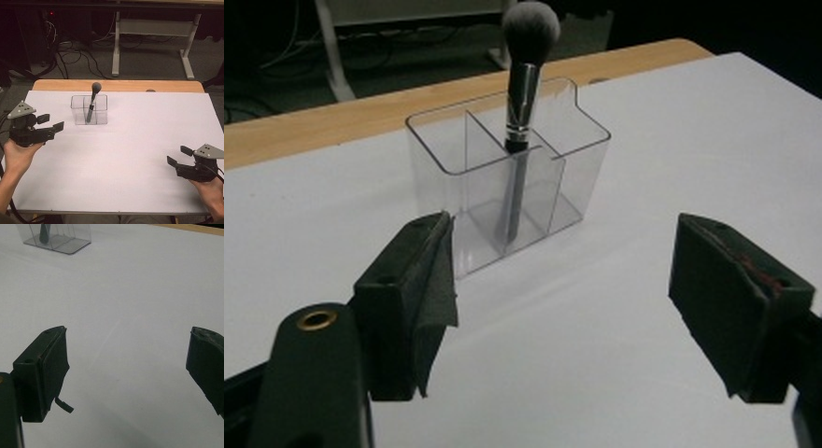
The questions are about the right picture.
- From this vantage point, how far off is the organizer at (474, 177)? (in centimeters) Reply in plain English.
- 22.7 cm or so.
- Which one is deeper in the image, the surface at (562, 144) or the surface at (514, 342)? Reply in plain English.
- The more distant is the surface at (562, 144).
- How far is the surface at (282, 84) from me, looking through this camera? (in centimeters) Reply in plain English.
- About 158.2 cm from the camera.
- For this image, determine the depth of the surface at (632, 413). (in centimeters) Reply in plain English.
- Estimated at 24.3 cm.
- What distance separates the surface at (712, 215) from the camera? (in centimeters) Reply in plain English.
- The camera is 36.9 cm from the surface at (712, 215).
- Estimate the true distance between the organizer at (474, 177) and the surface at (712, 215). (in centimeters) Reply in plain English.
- Estimated: 24.6 cm.
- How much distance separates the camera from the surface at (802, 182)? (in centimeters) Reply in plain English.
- Around 41.8 cm.
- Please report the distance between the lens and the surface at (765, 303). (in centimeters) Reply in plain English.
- The camera is 6.8 cm from the surface at (765, 303).
